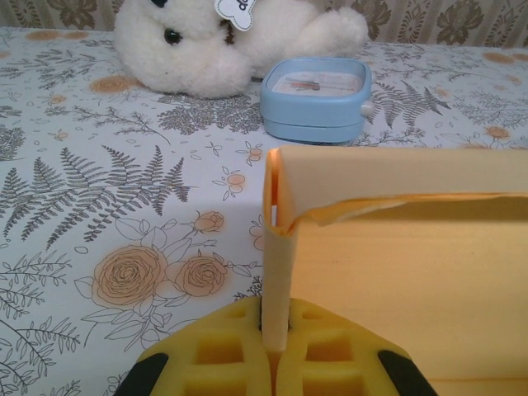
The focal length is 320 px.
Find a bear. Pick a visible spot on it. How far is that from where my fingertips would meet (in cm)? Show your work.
Where the fingertips would meet: pixel (273, 316), depth ≈ 9.4 cm
Bear: pixel (223, 41), depth ≈ 29.3 cm
Ahead = object depth - fingertip depth = 29.3 - 9.4 = 19.9 cm
Right of the fingertips ≈ -4.2 cm
Down from the fingertips ≈ -17.8 cm
Total distance = sqrt(ahead^2 + right^2 + down^2) = sqrt(19.9^2 + (-4.2)^2 + (-17.8)^2) = 27.0 cm
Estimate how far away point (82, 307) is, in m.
0.167
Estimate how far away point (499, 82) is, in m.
0.387
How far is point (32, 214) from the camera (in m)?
0.208
